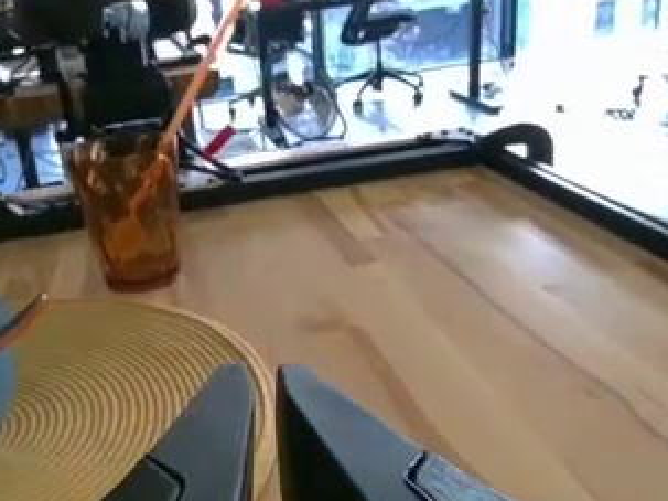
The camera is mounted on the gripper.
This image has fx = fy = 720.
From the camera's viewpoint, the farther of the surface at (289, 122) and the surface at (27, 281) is the surface at (289, 122).
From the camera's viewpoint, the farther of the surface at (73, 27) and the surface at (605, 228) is the surface at (605, 228).
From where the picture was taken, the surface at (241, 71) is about 4.2m away.
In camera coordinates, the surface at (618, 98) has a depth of 4.4m.
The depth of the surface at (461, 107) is 4.7m.
